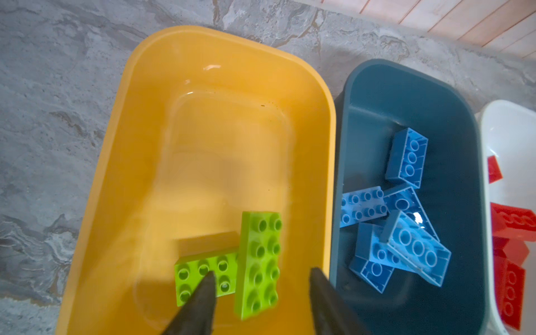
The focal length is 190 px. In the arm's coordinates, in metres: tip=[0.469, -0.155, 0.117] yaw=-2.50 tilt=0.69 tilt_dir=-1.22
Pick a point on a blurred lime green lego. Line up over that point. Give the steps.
Blurred lime green lego: pixel (258, 264)
Going straight down, the gripper lands at: (245, 258)
Offset right in the picture ≈ 0.011 m
Offset up in the picture ≈ -0.006 m
Picture right, in the arm's axes = (cos(yaw), sin(yaw)) = (cos(-2.50), sin(-2.50)) = (-0.801, -0.598)
Picture up, in the arm's axes = (-sin(yaw), cos(yaw)) = (0.598, -0.801)
Move = offset right × picture right + offset up × picture up = 0.011 × (-0.801, -0.598) + (-0.006) × (0.598, -0.801) = (-0.012, -0.002) m
Goal = tip + move = (0.469, -0.155) + (-0.012, -0.002) = (0.457, -0.157) m
Length of the move = √((-0.012)² + (-0.002)²) = 0.012 m
Lined up before the move (within 0.02 m)? 0.012 < 0.02, so yes
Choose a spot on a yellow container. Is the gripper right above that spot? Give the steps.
Yellow container: pixel (203, 38)
Going straight down, the gripper lands at: (245, 258)
Offset right in the picture ≈ -0.038 m
Offset up in the picture ≈ 0.158 m
Picture right, in the arm's axes = (cos(yaw), sin(yaw)) = (cos(-2.50), sin(-2.50)) = (-0.801, -0.598)
Picture up, in the arm's axes = (-sin(yaw), cos(yaw)) = (0.598, -0.801)
Move = offset right × picture right + offset up × picture up = -0.038 × (-0.801, -0.598) + 0.158 × (0.598, -0.801) = (0.125, -0.104) m
Goal = tip + move = (0.469, -0.155) + (0.125, -0.104) = (0.594, -0.259) m
Length of the move = √(0.125² + (-0.104)²) = 0.163 m
Lined up (within 0.02 m)? 0.163 ≥ 0.02, so no
